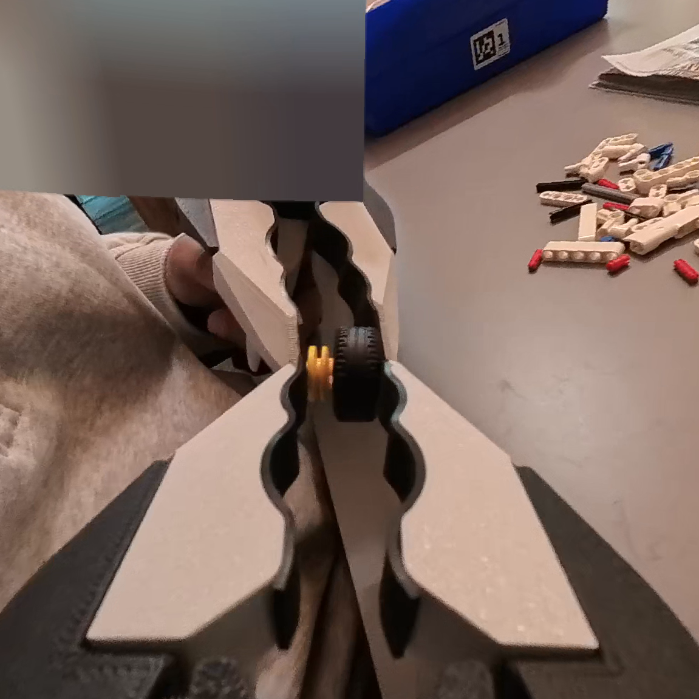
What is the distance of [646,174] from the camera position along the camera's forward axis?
11.44 inches

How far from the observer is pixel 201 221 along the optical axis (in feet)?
0.641

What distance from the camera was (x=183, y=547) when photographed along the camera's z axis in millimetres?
73

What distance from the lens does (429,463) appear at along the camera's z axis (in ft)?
0.301

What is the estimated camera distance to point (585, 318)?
232 millimetres

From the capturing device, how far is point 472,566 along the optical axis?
0.229ft

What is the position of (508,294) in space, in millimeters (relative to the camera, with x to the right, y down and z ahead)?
(85, -26, 267)

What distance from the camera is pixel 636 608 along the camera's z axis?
2.51 inches

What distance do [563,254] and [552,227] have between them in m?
0.039

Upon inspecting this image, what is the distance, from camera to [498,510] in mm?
80

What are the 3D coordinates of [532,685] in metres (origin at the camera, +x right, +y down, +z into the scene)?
(0.022, 0.041, 0.055)

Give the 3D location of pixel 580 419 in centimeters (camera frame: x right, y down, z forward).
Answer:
(9.1, 2.9, 19.0)

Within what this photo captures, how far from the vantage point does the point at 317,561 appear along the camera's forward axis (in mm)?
184
